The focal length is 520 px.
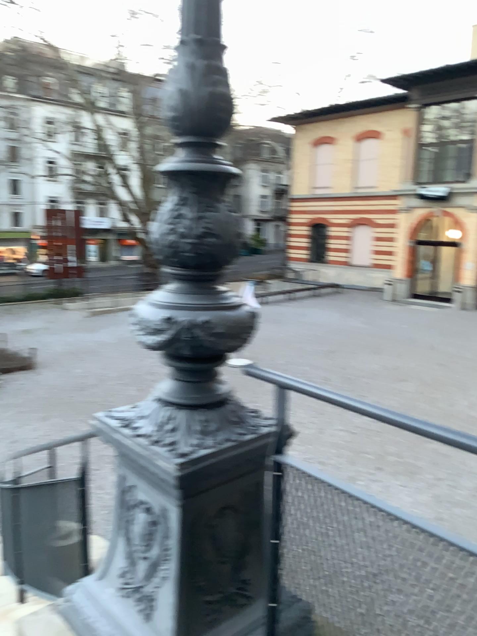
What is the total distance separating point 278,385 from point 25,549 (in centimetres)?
215

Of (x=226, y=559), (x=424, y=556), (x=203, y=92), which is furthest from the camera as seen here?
(x=226, y=559)

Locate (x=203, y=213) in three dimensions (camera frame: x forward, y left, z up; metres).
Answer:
(1.49, 0.10, 0.28)

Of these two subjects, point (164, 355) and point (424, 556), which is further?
point (164, 355)

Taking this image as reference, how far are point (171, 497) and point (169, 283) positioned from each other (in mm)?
605

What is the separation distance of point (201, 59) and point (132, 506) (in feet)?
4.42

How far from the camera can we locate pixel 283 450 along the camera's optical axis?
1437 millimetres

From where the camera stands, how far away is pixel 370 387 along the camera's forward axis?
1.28 metres

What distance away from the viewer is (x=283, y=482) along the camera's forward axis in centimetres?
142

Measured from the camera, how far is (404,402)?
3.84ft

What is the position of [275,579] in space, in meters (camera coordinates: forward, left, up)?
(1.46, -0.11, -0.75)

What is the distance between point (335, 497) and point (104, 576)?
0.93 metres

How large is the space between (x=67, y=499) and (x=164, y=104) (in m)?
2.04

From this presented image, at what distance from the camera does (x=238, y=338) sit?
151 cm

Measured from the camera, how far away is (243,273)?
161 centimetres

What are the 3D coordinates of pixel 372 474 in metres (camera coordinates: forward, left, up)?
(1.23, -0.32, -0.38)

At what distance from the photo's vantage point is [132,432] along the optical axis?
1.56m

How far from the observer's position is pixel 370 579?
1.20m

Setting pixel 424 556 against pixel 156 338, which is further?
pixel 156 338

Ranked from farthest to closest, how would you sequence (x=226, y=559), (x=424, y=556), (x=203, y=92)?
(x=226, y=559) → (x=203, y=92) → (x=424, y=556)

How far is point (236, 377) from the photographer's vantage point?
5.28 feet

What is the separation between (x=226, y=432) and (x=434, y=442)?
63 cm

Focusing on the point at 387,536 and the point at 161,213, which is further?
the point at 161,213
